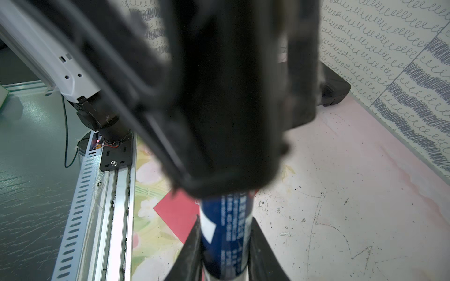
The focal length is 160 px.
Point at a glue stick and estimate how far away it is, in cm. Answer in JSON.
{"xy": [226, 218], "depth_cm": 6.3}
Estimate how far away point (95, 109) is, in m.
0.340
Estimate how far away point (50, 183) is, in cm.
36.5
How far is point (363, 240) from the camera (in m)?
0.305
